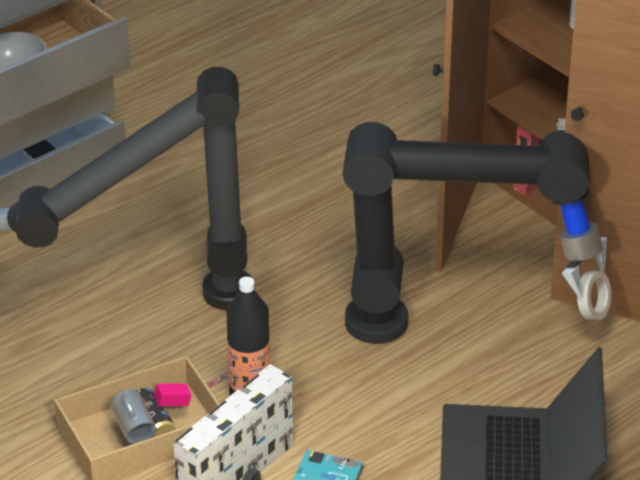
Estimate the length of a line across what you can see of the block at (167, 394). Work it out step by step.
True size ≈ 7.6 cm
Opposite edges: (154, 394), (191, 394)
Apparent size = 191 - 154 = 37 px
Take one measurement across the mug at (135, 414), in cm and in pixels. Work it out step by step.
True size ≈ 6.5 cm
Opposite edges: (119, 423), (147, 409)
Apparent size = sqrt((147 - 119)^2 + (423 - 409)^2) = 31 px
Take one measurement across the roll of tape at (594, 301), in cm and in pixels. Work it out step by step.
True size ≈ 10.3 cm
Opposite edges: (594, 271), (594, 319)
Apparent size = 319 - 271 = 48 px
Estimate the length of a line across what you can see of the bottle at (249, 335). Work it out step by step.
True size ≈ 8.4 cm
Opposite edges: (227, 336), (268, 335)
Apparent size = sqrt((268 - 227)^2 + (336 - 335)^2) = 41 px
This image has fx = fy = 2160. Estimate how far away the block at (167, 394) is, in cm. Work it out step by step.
Distance from the camera = focal length * true size / apparent size = 2160 * 7.6 / 37 = 443.7 cm
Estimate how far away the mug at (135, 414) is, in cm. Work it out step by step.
Distance from the camera = focal length * true size / apparent size = 2160 * 6.5 / 31 = 452.9 cm
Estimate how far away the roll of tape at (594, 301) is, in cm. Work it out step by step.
Distance from the camera = focal length * true size / apparent size = 2160 * 10.3 / 48 = 463.5 cm
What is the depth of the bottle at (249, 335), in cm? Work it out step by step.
Distance from the camera = focal length * true size / apparent size = 2160 * 8.4 / 41 = 442.5 cm
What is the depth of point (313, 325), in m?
4.749
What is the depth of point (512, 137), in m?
5.176
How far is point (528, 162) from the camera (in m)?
4.470
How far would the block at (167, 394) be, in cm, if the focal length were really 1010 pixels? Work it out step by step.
Distance from the camera = focal length * true size / apparent size = 1010 * 7.6 / 37 = 207.5 cm
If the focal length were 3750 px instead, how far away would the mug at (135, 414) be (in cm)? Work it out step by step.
Distance from the camera = focal length * true size / apparent size = 3750 * 6.5 / 31 = 786.3 cm
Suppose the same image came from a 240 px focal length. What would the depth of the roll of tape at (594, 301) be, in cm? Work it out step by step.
Distance from the camera = focal length * true size / apparent size = 240 * 10.3 / 48 = 51.5 cm
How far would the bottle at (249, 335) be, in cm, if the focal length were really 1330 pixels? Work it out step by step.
Distance from the camera = focal length * true size / apparent size = 1330 * 8.4 / 41 = 272.5 cm
